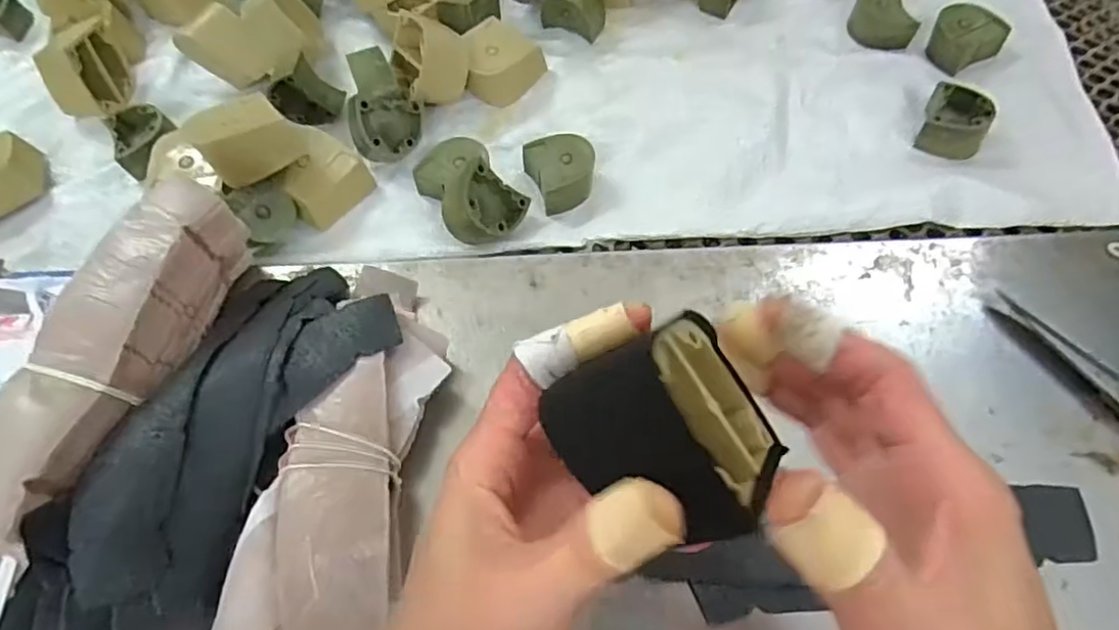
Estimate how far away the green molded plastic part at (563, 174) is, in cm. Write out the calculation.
Edge pixels: (558, 133), (558, 214)
Actual size ≈ 5.3 cm
Apparent size = 214 − 133 = 81 px
Focal length ≈ 650 px
Distance = focal length × actual size / apparent size = 650 × 5.3 / 81 = 42.5 cm
